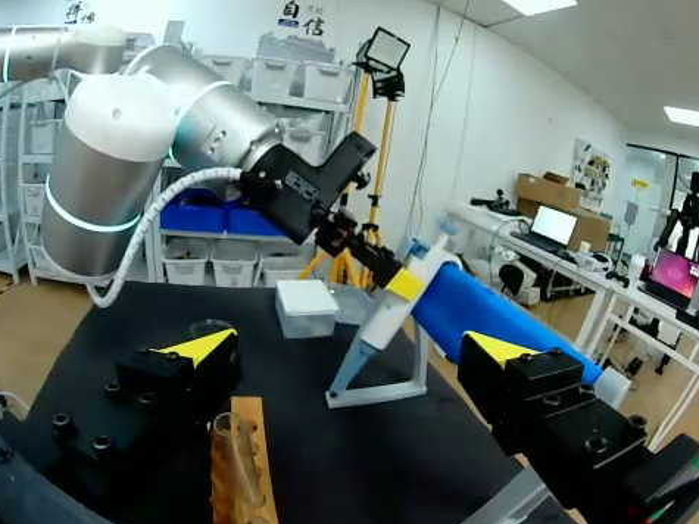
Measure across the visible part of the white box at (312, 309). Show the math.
Real size ≈ 11.6 cm
Endpoints: (277, 309), (337, 309)
Size in pixels = 337 - 277 = 60 px
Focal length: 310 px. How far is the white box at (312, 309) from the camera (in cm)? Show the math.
Distance from the camera = focal length · real size / size in pixels = 310 · 11.6 / 60 = 59.9 cm
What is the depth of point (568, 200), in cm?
301.1
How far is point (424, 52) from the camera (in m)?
2.373
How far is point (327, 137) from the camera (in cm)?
218.8
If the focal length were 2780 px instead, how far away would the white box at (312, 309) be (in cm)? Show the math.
Distance from the camera = focal length · real size / size in pixels = 2780 · 11.6 / 60 = 537.5 cm
